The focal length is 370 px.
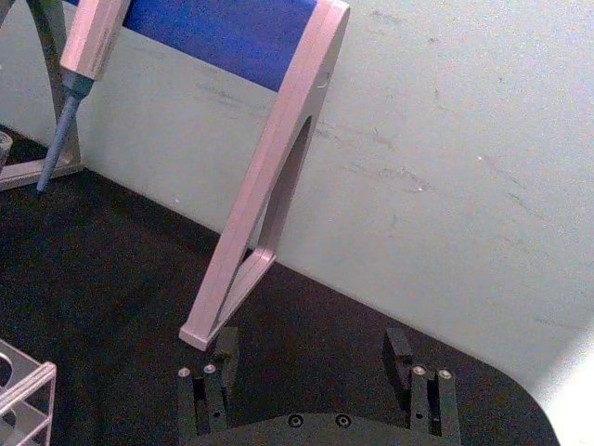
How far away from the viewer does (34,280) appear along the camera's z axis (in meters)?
0.302

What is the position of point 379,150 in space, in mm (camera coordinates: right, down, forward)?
(89, -77, 387)

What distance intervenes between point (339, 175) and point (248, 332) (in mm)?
193

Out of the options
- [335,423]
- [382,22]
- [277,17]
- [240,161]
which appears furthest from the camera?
[240,161]

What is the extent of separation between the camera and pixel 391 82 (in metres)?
0.361

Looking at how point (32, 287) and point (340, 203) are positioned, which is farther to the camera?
point (340, 203)

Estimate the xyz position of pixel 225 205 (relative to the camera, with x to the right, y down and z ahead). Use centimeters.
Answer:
(-8.7, -2.2, 46.1)

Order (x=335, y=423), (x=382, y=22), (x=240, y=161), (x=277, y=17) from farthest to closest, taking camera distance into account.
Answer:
(x=240, y=161) → (x=382, y=22) → (x=277, y=17) → (x=335, y=423)

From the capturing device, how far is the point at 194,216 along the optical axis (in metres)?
0.479

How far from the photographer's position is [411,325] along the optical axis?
1.464ft

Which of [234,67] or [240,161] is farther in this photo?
[240,161]

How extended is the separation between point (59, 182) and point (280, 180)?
11.16 inches

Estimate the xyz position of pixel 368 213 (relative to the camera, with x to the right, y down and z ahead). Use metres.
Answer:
(0.082, -0.011, 0.413)

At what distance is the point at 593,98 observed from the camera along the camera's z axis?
1.063ft

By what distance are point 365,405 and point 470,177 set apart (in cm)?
24.3

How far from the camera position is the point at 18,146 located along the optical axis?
0.478 metres

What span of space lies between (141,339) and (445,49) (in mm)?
371

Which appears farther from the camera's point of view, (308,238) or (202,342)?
(308,238)

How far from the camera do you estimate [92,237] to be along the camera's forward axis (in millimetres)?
374

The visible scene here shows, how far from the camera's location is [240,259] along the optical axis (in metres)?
0.285

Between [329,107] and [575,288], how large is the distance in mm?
324

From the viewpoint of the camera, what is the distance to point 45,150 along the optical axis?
49.2cm

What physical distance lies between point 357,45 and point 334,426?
0.346 m
